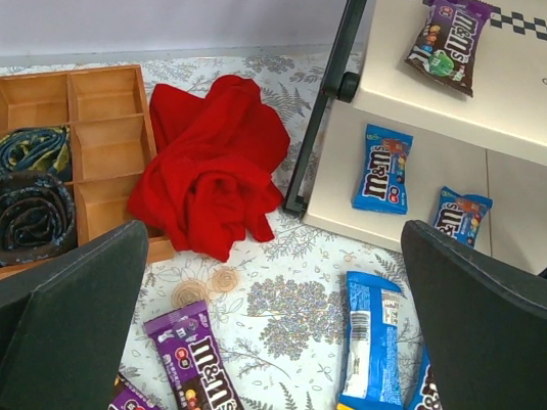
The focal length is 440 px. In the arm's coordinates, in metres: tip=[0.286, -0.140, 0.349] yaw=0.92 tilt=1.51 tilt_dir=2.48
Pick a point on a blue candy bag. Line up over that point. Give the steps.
Blue candy bag: at (381, 194)
Spot straight below the gripper: (220, 390)
Gap right in the image: about 0.172 m
Gap up in the image: about 0.211 m
Image right, in the arm's axes = (cos(yaw), sin(yaw)) = (cos(0.92), sin(0.92)) = (0.606, 0.796)
Image up, in the arm's axes = (-sin(yaw), cos(yaw)) = (-0.796, 0.606)
Move = gap right * image right + gap up * image up = 0.172 * (0.606, 0.796) + 0.211 * (-0.796, 0.606) = (-0.064, 0.265) m
New position = tip + move = (0.286, -0.140) + (-0.064, 0.265) = (0.222, 0.125) m
Length of the move = sqrt((-0.064)^2 + 0.265^2) = 0.273 m
Lined up already (within 0.02 m)? 0.273 >= 0.02, so no
